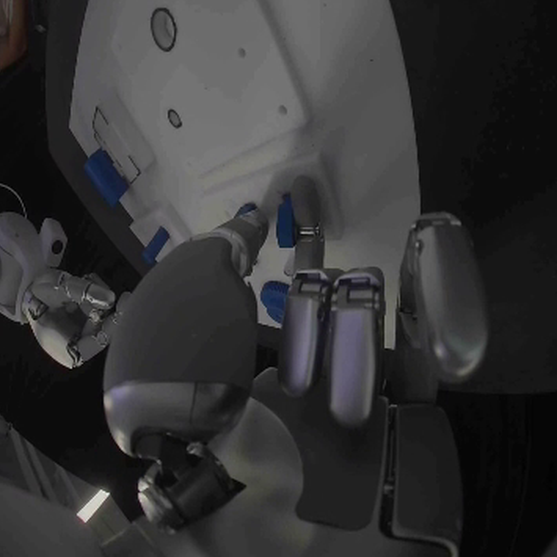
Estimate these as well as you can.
What's the depth of the spot at pixel column 372, row 68 in this frame?
A: 12.1 cm B: 21.1 cm C: 36.9 cm D: 6.9 cm
Answer: D
distance camera the spot at pixel column 151, row 116
A: 20.5 cm B: 31.0 cm C: 13.5 cm D: 47.0 cm
Answer: C
depth from camera for the spot at pixel column 342, row 151
A: 1.2 cm B: 2.5 cm C: 10.5 cm D: 5.1 cm
Answer: C
Find the distance between the spot at pixel column 276, row 21 and the camera.
A: 10.4 cm B: 6.8 cm C: 24.3 cm D: 15.9 cm
Answer: B
What is the depth value of the spot at pixel column 134, row 40?
A: 8.2 cm B: 19.1 cm C: 12.5 cm D: 5.3 cm
Answer: A
